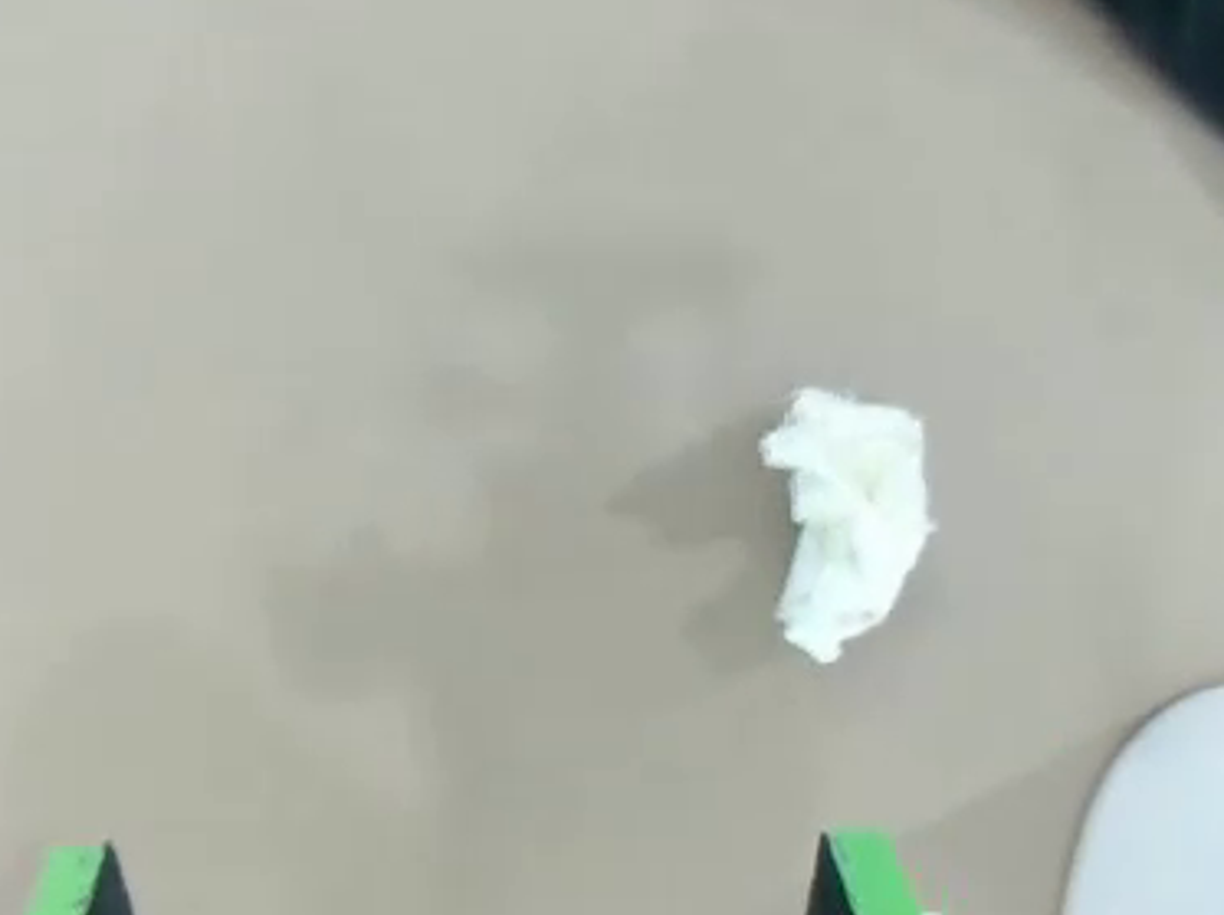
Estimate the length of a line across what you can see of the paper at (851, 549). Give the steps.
True span ≈ 7.0 cm
Opposite edges: (839, 395), (858, 634)
Span in pixels = √((858 - 839)² + (634 - 395)²) = 240 px
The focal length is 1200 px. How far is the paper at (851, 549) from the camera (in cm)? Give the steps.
Distance from the camera = focal length · true span / span in pixels = 1200 · 7.0 / 240 = 35.0 cm
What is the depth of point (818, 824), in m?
0.361
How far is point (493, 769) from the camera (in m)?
0.357
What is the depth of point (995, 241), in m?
0.333
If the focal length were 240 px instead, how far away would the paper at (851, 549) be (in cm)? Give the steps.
Distance from the camera = focal length · true span / span in pixels = 240 · 7.0 / 240 = 7.0 cm
